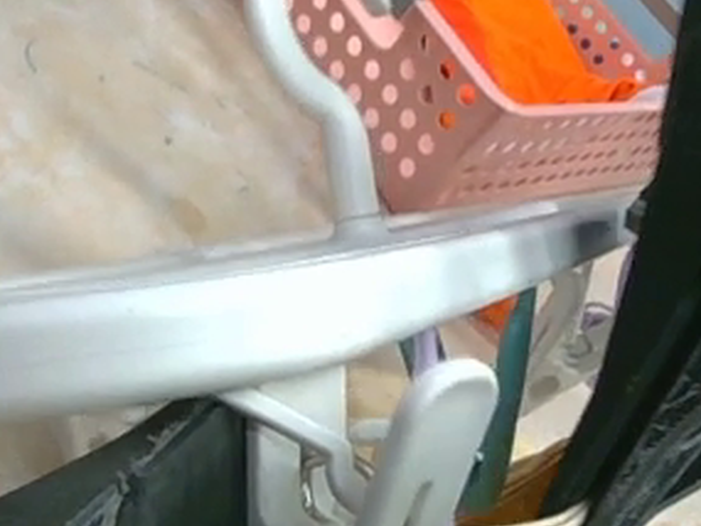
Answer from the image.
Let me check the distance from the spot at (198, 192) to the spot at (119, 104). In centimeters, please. 4.7 cm
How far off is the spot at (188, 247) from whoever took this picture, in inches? 15.6 in
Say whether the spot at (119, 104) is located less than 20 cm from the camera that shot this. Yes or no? No
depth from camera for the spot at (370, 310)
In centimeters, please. 13.6 cm
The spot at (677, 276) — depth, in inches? 8.4 in
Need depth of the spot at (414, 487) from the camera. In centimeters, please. 13.2 cm
